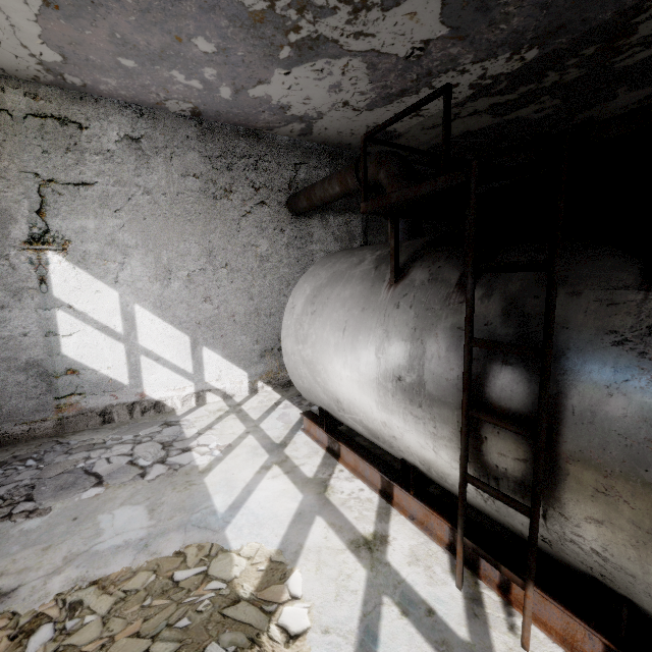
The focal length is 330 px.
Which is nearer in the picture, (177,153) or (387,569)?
(387,569)

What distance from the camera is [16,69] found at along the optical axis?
576 cm

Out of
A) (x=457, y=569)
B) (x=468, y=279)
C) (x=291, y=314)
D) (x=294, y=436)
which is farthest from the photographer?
(x=294, y=436)

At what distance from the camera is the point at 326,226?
31.8ft

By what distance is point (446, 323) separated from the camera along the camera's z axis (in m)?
3.19

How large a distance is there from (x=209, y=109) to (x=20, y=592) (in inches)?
336

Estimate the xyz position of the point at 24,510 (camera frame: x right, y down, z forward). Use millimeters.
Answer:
(-4220, 2592, 4570)

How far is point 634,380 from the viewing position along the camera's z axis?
198 centimetres

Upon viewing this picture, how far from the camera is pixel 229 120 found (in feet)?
25.6

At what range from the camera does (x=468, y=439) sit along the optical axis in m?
2.86

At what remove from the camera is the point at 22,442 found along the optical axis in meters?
6.58

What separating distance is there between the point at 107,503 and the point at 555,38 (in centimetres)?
1004

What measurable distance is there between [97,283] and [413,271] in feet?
21.8

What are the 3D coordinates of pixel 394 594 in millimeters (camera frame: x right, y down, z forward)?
(685, 2673, 3246)

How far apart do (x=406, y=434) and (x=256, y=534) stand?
227cm

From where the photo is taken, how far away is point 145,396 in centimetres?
768

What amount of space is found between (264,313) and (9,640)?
6947 millimetres

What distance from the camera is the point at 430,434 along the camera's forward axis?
336 cm

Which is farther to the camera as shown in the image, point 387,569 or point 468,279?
point 387,569

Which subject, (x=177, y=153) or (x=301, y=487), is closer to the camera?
(x=301, y=487)

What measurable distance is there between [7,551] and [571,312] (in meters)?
6.43

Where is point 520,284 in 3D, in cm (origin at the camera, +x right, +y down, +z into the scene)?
(166, -35, 279)

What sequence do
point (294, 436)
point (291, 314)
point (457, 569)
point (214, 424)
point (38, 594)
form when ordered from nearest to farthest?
point (457, 569)
point (38, 594)
point (291, 314)
point (294, 436)
point (214, 424)
